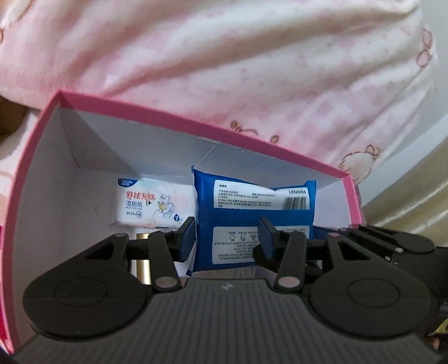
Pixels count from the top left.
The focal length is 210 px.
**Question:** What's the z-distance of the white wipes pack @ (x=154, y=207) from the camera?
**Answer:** 182 mm

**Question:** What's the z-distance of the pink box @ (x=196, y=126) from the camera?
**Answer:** 137 mm

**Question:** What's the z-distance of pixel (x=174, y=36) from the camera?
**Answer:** 134 mm

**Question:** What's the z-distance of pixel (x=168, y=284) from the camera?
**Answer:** 61 mm

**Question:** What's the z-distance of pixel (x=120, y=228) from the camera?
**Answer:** 166 mm

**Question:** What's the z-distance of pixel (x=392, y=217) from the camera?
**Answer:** 487 mm

